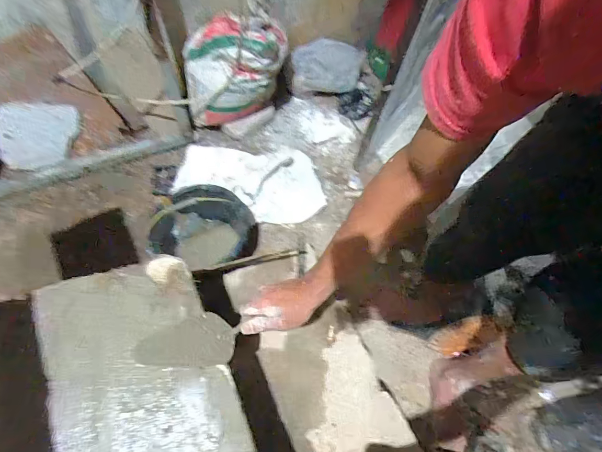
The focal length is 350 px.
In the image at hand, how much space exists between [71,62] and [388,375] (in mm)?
1370

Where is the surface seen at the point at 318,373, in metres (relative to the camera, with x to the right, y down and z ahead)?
(0.037, 0.324, 0.778)

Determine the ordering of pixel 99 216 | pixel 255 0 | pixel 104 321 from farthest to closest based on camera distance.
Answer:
pixel 99 216 → pixel 255 0 → pixel 104 321

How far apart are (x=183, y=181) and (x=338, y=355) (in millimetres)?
786

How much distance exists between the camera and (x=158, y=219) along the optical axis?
42.35 inches

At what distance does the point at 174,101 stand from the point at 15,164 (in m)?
0.62

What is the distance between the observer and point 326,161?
1.36 meters

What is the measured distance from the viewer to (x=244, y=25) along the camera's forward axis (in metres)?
1.05

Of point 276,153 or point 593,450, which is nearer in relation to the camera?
point 593,450

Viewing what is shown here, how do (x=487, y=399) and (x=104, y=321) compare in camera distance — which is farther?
(x=487, y=399)

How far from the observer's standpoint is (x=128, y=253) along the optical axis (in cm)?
118.3

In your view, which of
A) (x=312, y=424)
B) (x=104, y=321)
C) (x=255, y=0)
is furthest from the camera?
(x=255, y=0)

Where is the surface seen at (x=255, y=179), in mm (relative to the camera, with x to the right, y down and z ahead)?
(-172, -176, 1314)

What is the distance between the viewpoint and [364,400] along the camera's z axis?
764 millimetres

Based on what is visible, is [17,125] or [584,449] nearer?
[584,449]

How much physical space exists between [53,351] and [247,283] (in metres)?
0.42

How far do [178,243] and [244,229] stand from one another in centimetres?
21.5

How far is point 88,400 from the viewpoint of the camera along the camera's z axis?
0.49m

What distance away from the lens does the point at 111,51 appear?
3.533 ft

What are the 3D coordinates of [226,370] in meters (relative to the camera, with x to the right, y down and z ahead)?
(-0.116, 0.223, 0.539)

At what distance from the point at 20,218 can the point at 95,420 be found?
969 mm

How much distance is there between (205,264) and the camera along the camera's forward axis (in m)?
1.15

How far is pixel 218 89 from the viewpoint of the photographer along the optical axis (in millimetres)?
1148
